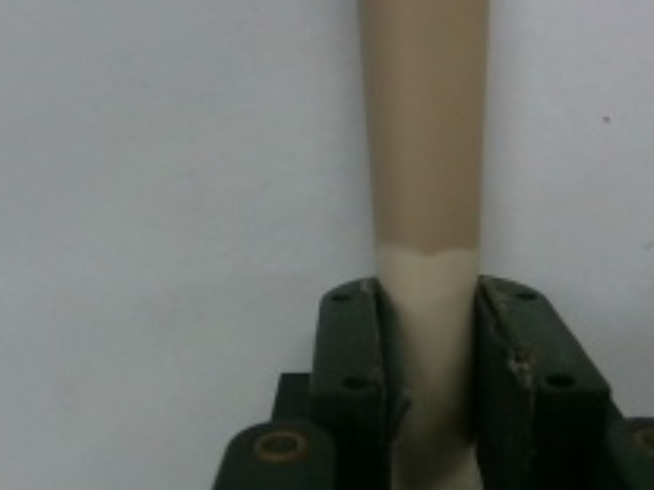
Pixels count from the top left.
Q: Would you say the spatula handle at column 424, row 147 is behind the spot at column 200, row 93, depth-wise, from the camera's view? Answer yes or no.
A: No
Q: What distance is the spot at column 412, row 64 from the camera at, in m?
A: 0.086 m
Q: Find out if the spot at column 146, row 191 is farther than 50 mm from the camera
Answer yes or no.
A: Yes
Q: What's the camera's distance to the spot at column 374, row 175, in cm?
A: 9.4 cm
